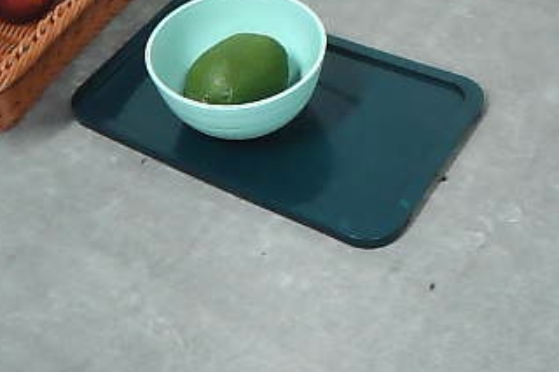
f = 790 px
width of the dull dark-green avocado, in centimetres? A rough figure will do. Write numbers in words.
Seven centimetres.
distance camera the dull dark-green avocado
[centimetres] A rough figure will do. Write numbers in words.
Fifty-two centimetres.
